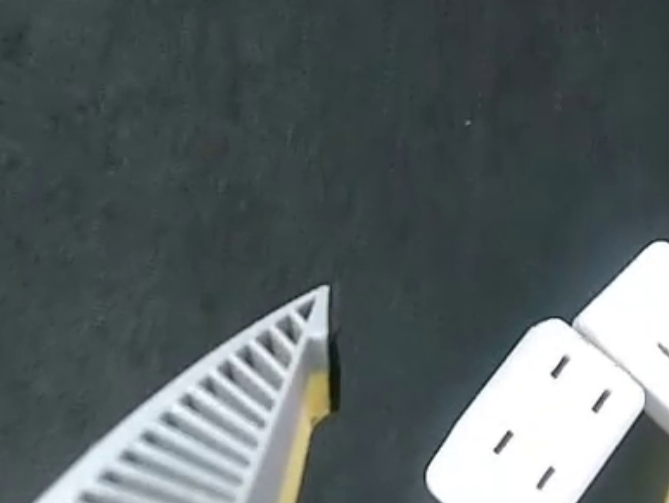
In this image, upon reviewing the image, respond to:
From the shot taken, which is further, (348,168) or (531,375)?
(348,168)

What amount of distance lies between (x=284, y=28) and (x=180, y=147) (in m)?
0.043

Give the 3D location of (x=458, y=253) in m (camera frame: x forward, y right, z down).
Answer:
(0.196, 0.031, 0.000)

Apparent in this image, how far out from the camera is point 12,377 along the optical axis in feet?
0.642

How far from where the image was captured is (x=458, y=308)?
0.633ft

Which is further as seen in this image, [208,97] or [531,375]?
[208,97]

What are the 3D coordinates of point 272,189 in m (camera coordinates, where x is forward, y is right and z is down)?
(0.202, -0.016, -0.016)

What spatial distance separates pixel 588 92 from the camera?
0.204 metres

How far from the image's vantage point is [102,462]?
0.093 meters

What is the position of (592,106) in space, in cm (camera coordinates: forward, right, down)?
(20.3, 6.9, -3.9)

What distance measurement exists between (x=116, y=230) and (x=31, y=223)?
21mm

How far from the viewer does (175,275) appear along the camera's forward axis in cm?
19.9

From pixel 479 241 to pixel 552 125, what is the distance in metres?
0.038

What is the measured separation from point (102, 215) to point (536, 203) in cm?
11.1

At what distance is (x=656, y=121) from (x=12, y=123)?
0.557 feet

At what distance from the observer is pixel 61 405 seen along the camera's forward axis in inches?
7.63

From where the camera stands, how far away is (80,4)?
21.6 centimetres

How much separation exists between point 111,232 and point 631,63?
145 mm

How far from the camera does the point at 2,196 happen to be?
0.206 meters

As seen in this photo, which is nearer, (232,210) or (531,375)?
(531,375)

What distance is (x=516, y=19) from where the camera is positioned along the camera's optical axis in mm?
209
